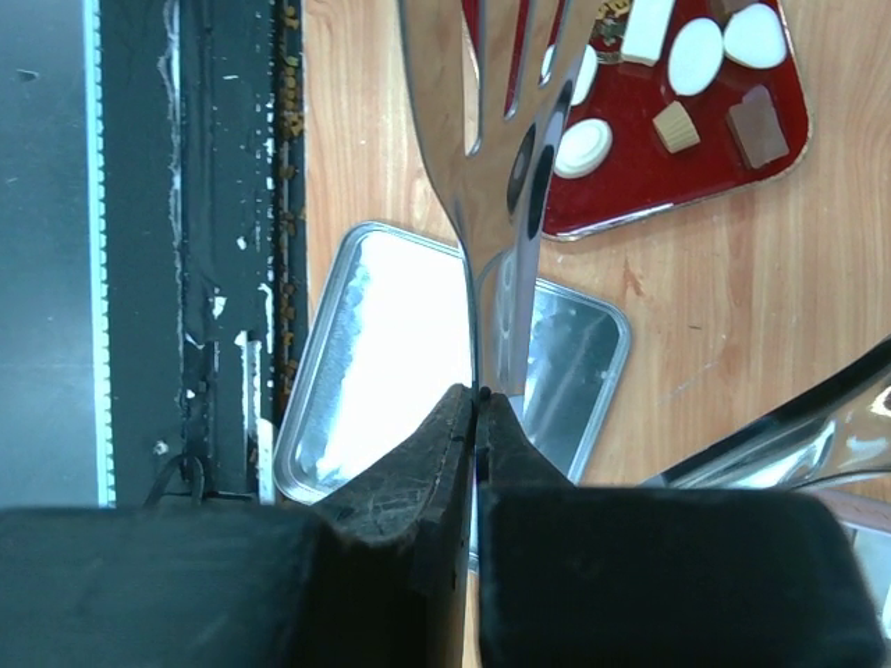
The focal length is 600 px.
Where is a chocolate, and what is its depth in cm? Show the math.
Pixel: (755, 125)
Edge pixels: (743, 98), (771, 161)
Size in the image = √((771 - 743)² + (161 - 98)²) = 69 px
Real size ≈ 3.7 cm
Depth = focal length · real size / size in the image = 600 · 3.7 / 69 = 32.2 cm
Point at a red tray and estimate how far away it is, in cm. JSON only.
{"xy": [648, 180], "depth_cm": 34.7}
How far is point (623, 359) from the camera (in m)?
0.36
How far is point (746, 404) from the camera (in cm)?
35.4
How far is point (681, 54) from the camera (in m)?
0.33
